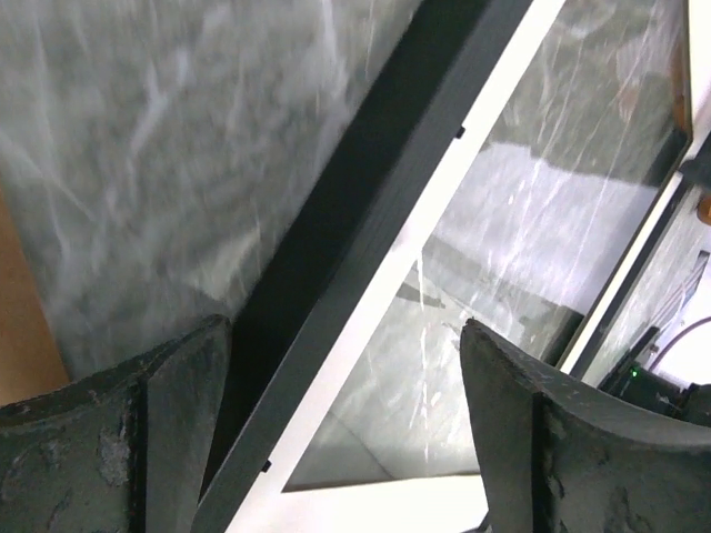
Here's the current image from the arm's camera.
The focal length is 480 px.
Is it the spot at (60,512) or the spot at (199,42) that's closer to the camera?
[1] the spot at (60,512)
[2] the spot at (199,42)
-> 1
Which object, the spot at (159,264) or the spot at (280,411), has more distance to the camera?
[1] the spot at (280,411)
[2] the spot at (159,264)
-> 1
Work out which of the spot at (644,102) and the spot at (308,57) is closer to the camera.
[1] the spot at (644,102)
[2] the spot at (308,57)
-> 2
